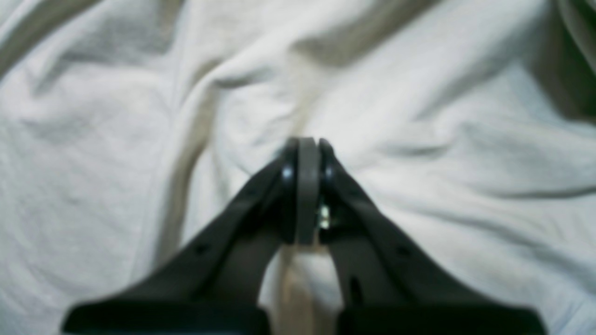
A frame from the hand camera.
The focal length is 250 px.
The spot at (62, 139) appears at a camera distance of 0.134 m.
Depth-wise, of the spot at (258, 194) and the spot at (325, 283), the nearer is the spot at (258, 194).
The spot at (47, 205) lies at roughly 0.135 m from the camera.
In camera coordinates, the spot at (156, 227) has a depth of 0.134 m.
